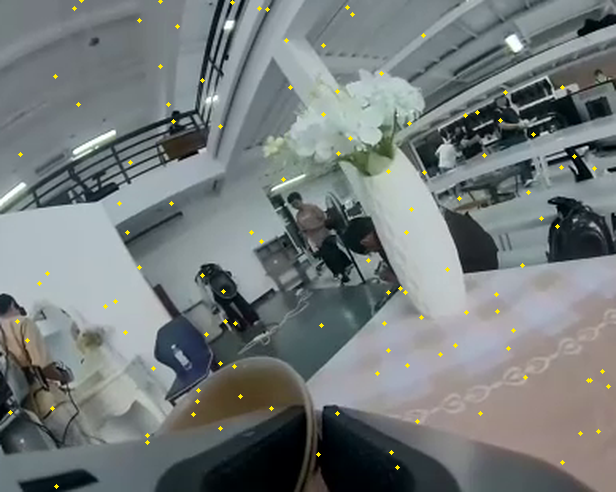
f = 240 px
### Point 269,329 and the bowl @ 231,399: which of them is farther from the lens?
point 269,329

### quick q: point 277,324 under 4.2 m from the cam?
yes

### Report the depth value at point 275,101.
3.15 m

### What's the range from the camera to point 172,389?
1.47 m

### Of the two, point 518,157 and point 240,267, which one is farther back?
point 240,267

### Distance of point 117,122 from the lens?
5.26 m

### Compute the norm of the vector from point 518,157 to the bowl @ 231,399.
1.68 m

